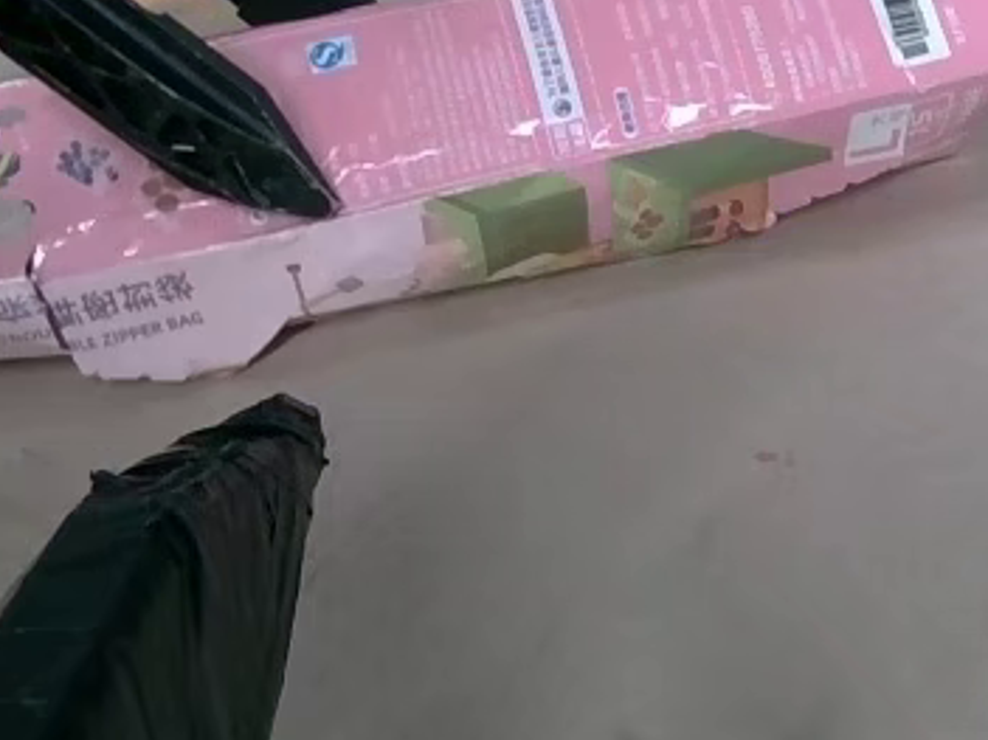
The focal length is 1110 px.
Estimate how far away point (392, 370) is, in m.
0.24
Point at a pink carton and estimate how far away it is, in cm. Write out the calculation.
Position in the image: (598, 116)
Opposite edges: (415, 3), (475, 283)
Apparent size = sqrt((475 - 415)**2 + (283 - 3)**2) = 286 px
True size ~ 6.4 cm
Distance = focal length * true size / apparent size = 1110 * 6.4 / 286 = 24.8 cm
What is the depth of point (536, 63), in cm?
24.7
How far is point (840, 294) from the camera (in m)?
0.25
